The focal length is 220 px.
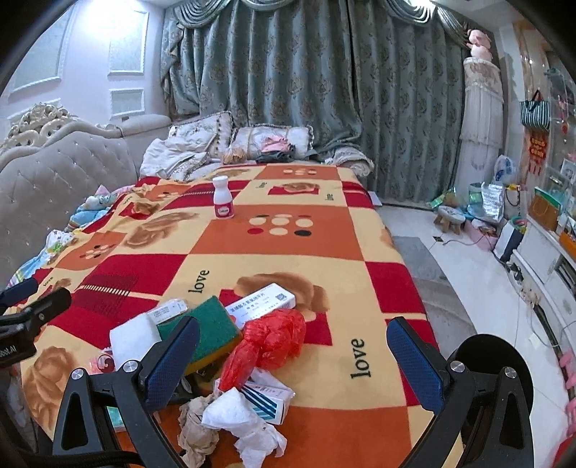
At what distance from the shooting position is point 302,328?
23.8 centimetres

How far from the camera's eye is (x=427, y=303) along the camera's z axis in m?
0.91

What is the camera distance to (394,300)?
1.021 ft

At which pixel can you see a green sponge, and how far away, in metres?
[211,329], 0.214 metres

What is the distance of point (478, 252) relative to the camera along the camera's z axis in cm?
127.8

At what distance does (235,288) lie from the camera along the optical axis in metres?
0.34

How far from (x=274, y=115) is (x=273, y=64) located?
1.606 feet

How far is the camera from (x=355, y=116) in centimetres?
159.4

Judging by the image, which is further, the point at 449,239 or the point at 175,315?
the point at 449,239

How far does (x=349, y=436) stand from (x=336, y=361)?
94 millimetres

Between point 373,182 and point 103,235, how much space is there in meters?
2.13

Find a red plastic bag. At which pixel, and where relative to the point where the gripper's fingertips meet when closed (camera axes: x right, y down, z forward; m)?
(267, 341), offset (-0.023, 0.046, 0.073)

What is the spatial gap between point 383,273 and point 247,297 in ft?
0.76

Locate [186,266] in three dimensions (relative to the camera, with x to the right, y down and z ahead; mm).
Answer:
(-193, 20, 385)

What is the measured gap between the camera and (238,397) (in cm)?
15.2

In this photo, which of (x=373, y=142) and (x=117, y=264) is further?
(x=373, y=142)

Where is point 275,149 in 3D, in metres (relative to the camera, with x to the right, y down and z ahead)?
(-0.092, -0.694, 1.337)

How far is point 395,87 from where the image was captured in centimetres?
141.7

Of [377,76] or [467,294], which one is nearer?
[467,294]
